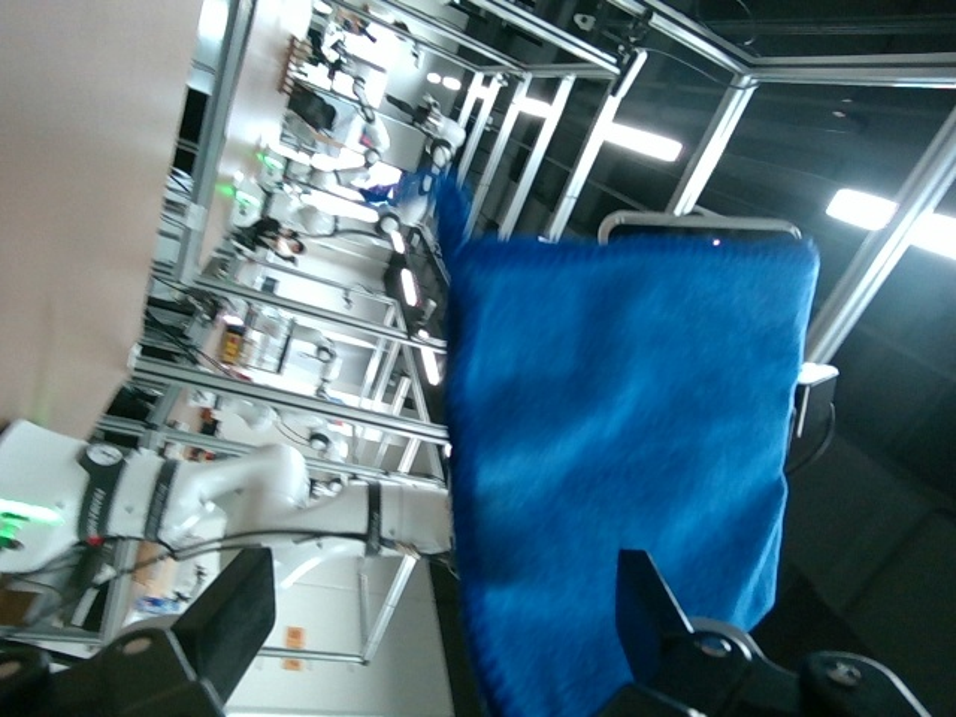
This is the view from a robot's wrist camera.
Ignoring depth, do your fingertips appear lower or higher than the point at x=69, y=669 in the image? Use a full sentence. In the image, the fingertips appear higher than the point at x=69, y=669.
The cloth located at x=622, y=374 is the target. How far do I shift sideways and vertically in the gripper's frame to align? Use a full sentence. Aligning the claw with the cloth located at x=622, y=374 in the end effector's frame takes 5.0 centimeters to the right and 5.9 centimeters up.
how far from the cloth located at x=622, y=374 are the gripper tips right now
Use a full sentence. Distance from the claw tips to the cloth located at x=622, y=374 is estimated at 7.8 centimeters.
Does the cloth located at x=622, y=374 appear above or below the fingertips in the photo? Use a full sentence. The cloth located at x=622, y=374 appears above the fingertips in the photo.
